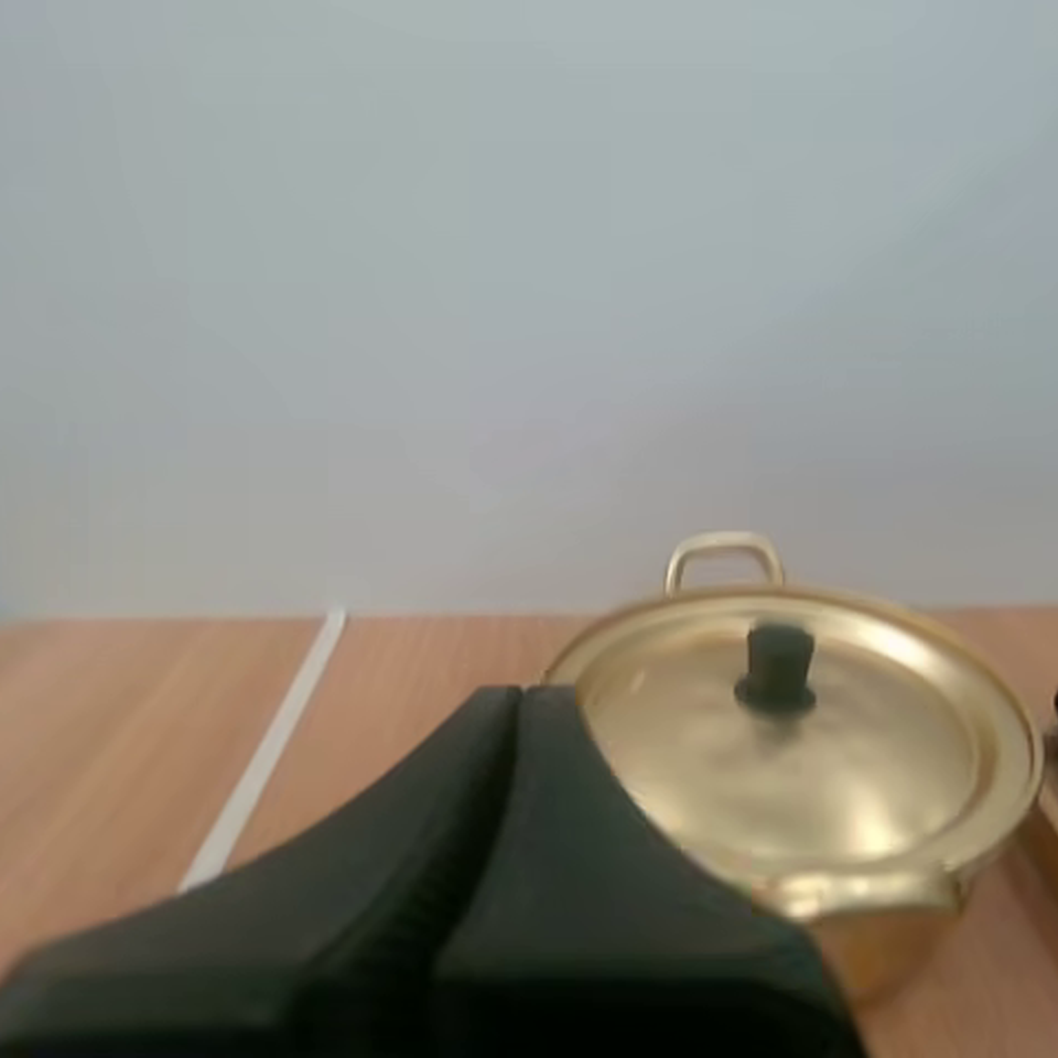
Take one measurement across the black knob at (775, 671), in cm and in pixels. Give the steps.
Actual size ≈ 2.9 cm
Edges: (775, 624), (775, 710)
Apparent size = 710 - 624 = 86 px
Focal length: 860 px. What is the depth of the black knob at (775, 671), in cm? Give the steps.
Distance from the camera = focal length * actual size / apparent size = 860 * 2.9 / 86 = 29.0 cm
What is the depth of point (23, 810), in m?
0.35
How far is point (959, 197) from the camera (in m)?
0.43
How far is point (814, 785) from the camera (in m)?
0.26
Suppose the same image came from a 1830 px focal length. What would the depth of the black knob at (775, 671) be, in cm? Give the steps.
Distance from the camera = focal length * actual size / apparent size = 1830 * 2.9 / 86 = 61.7 cm
